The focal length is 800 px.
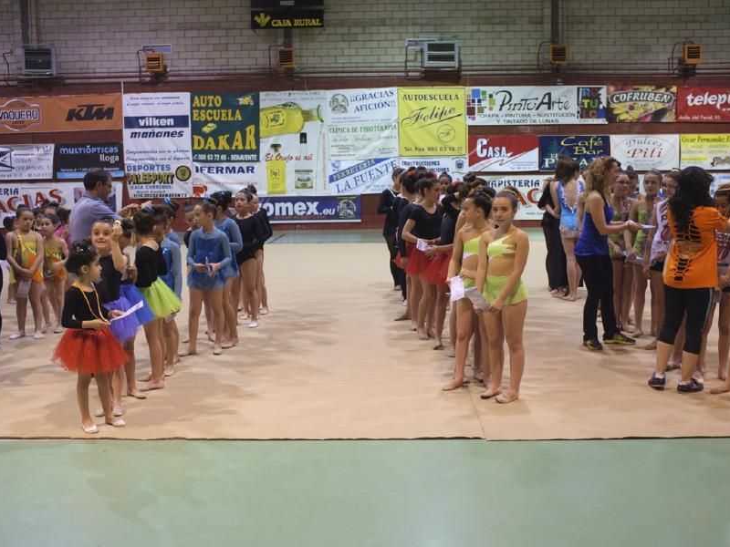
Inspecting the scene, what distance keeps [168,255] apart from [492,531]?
12.7 ft

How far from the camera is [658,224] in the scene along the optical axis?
22.0 feet

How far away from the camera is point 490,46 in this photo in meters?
18.5

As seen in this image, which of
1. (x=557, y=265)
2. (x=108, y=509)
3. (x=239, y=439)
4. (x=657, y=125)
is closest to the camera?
(x=108, y=509)

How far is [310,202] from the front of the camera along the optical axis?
733 inches

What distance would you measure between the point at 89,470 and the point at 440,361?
10.8 ft

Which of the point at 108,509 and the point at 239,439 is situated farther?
the point at 239,439

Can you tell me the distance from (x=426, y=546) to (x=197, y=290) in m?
4.26

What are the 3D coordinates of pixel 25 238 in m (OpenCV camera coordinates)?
(-3.55, -0.37, 8.33)

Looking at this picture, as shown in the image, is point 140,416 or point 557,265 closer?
point 140,416

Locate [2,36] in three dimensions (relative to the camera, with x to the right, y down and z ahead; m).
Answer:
(-8.48, -5.56, 18.65)

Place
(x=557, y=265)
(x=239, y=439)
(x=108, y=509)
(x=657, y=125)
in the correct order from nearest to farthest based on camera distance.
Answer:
(x=108, y=509) → (x=239, y=439) → (x=557, y=265) → (x=657, y=125)

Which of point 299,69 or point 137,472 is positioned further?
point 299,69

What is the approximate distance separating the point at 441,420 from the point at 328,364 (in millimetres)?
1903

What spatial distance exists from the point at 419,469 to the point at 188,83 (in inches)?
617

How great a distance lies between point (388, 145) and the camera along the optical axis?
18344 mm

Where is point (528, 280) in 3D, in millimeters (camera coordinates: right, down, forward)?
(2358, 98, 11487)

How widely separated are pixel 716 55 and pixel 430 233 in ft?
45.5

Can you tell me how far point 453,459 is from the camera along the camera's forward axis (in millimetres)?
4610

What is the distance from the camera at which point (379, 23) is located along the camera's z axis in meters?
18.5

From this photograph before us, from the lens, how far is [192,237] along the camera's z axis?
7.27m

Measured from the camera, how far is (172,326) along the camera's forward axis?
6.62 metres

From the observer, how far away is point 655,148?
59.6 feet
